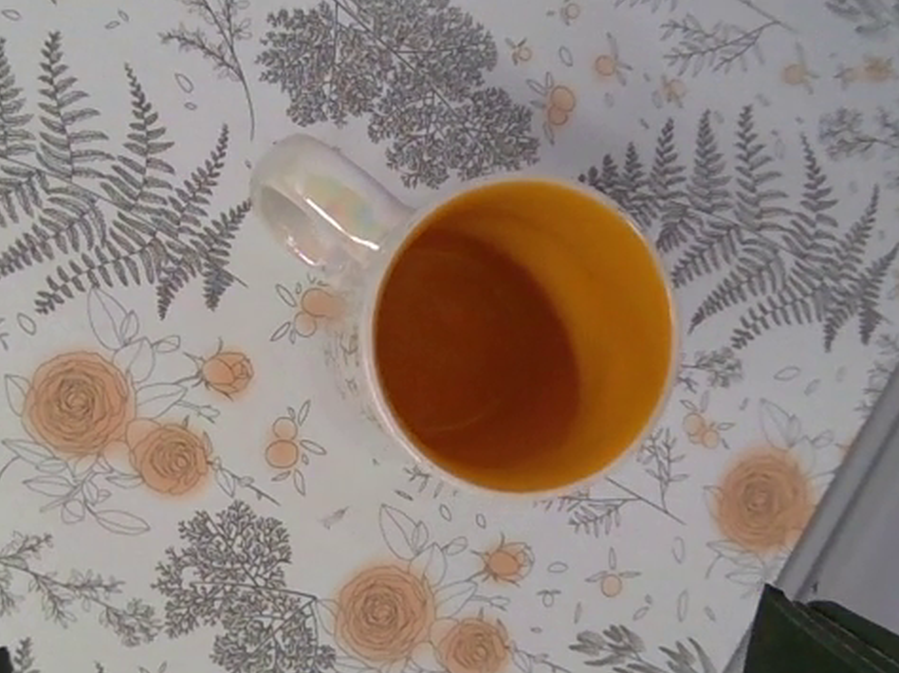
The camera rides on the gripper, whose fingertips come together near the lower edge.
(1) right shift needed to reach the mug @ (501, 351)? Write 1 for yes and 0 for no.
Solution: 1
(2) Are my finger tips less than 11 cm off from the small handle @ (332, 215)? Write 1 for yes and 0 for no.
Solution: 0
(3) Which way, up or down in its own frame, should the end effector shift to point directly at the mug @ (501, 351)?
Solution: down
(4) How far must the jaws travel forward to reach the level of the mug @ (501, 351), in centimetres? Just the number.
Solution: 22.3
